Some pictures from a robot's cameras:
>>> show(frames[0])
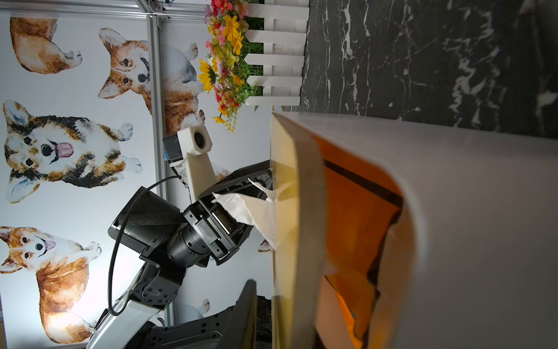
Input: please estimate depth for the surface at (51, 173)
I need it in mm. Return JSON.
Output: {"result_mm": 639}
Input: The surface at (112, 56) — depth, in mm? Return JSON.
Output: {"result_mm": 642}
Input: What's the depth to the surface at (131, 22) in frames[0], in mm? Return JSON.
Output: {"result_mm": 643}
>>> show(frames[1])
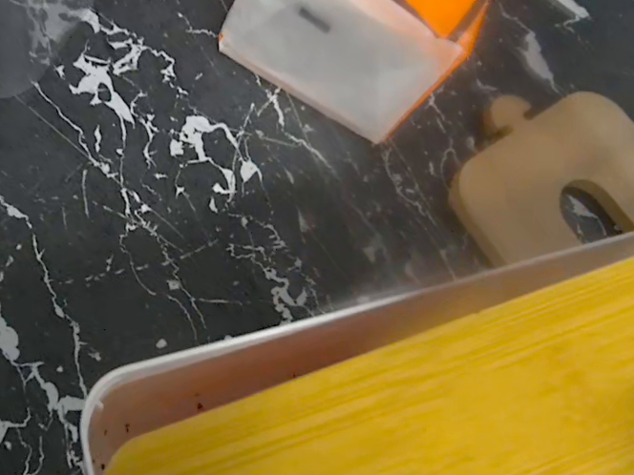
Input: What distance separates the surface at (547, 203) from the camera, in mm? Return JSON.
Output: {"result_mm": 336}
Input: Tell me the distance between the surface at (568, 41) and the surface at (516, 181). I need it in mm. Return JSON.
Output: {"result_mm": 100}
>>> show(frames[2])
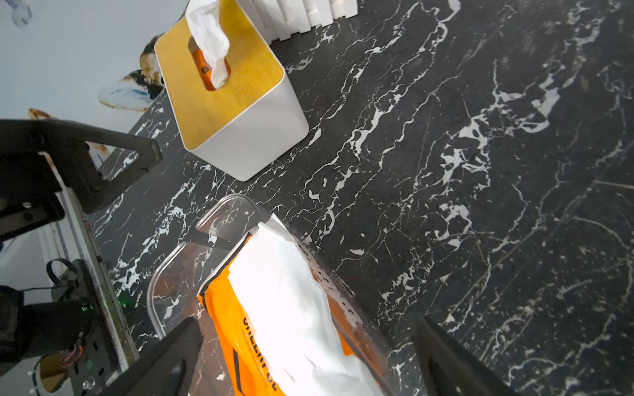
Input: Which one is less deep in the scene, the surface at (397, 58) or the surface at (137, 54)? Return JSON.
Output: {"result": "surface at (397, 58)"}
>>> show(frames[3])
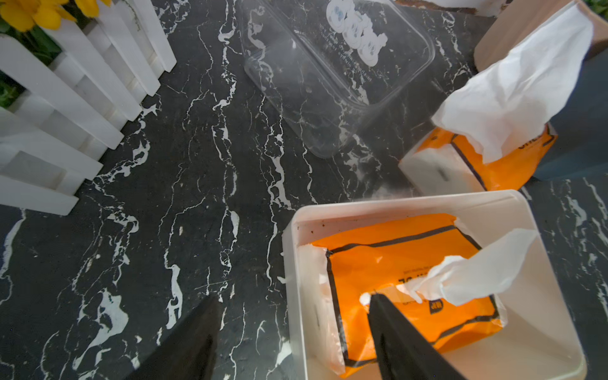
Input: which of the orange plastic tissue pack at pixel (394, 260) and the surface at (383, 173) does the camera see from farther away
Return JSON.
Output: {"result": "surface at (383, 173)"}
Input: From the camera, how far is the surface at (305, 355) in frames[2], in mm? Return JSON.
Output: {"result_mm": 131}
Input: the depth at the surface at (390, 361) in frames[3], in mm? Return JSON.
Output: {"result_mm": 73}
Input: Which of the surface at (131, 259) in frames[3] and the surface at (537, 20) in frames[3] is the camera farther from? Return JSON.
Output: {"result": "surface at (537, 20) in frames[3]"}
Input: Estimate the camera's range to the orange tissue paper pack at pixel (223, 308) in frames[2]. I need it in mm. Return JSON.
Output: {"result_mm": 189}
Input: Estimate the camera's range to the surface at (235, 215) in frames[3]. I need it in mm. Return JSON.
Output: {"result_mm": 231}
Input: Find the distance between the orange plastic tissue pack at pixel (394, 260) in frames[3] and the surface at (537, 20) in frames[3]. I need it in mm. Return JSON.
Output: {"result_mm": 351}
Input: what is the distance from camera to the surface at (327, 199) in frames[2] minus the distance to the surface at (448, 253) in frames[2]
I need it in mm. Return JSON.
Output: {"result_mm": 56}
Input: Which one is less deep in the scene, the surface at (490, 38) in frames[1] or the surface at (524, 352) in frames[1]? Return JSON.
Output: {"result": "surface at (524, 352) in frames[1]"}
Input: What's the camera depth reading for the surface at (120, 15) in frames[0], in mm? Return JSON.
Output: {"result_mm": 631}
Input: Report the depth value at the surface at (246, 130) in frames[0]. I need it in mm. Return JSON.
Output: {"result_mm": 696}
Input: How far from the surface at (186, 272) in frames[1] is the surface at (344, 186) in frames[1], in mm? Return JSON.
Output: {"result_mm": 86}
